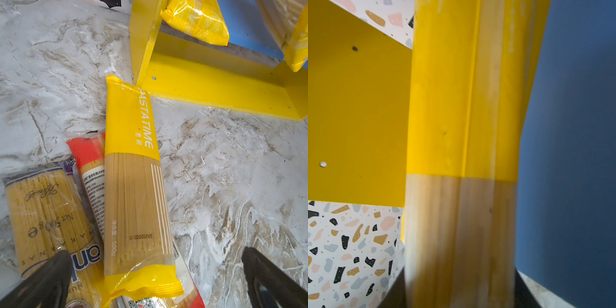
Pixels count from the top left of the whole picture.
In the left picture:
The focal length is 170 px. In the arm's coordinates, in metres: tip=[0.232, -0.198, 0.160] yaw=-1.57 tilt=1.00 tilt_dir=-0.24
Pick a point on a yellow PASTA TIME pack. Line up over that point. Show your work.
Yellow PASTA TIME pack: at (133, 173)
Where the gripper would land: (123, 262)
Offset right in the image ~ 0.006 m
Offset up in the image ~ 0.095 m
Image right, in the arm's axes = (cos(yaw), sin(yaw)) = (cos(-1.57), sin(-1.57)) = (0.001, -1.000)
Image up, in the arm's axes = (-sin(yaw), cos(yaw)) = (1.000, 0.001)
Move = offset right * image right + offset up * image up = 0.006 * (0.001, -1.000) + 0.095 * (1.000, 0.001) = (0.095, -0.006) m
Target = tip + move = (0.232, -0.198) + (0.095, -0.006) = (0.327, -0.204) m
Length of the move = sqrt(0.095**2 + (-0.006)**2) = 0.095 m
Lined up before the move (within 0.02 m)? 0.095 >= 0.02, so no
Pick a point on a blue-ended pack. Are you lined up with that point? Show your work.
Blue-ended pack: at (42, 208)
Where the gripper would land: (123, 262)
Offset right in the image ~ -0.088 m
Offset up in the image ~ 0.051 m
Image right, in the arm's axes = (cos(yaw), sin(yaw)) = (cos(-1.57), sin(-1.57)) = (0.001, -1.000)
Image up, in the arm's axes = (-sin(yaw), cos(yaw)) = (1.000, 0.001)
Move = offset right * image right + offset up * image up = -0.088 * (0.001, -1.000) + 0.051 * (1.000, 0.001) = (0.051, 0.088) m
Target = tip + move = (0.232, -0.198) + (0.051, 0.088) = (0.283, -0.110) m
Length of the move = sqrt(0.051**2 + 0.088**2) = 0.102 m
Lined up (within 0.02 m)? 0.102 >= 0.02, so no
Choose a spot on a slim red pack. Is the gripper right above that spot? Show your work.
Slim red pack: at (89, 159)
Where the gripper would land: (123, 262)
Offset right in the image ~ -0.050 m
Offset up in the image ~ 0.115 m
Image right, in the arm's axes = (cos(yaw), sin(yaw)) = (cos(-1.57), sin(-1.57)) = (0.001, -1.000)
Image up, in the arm's axes = (-sin(yaw), cos(yaw)) = (1.000, 0.001)
Move = offset right * image right + offset up * image up = -0.050 * (0.001, -1.000) + 0.115 * (1.000, 0.001) = (0.115, 0.050) m
Target = tip + move = (0.232, -0.198) + (0.115, 0.050) = (0.347, -0.148) m
Length of the move = sqrt(0.115**2 + 0.050**2) = 0.125 m
Lined up (within 0.02 m)? 0.125 >= 0.02, so no
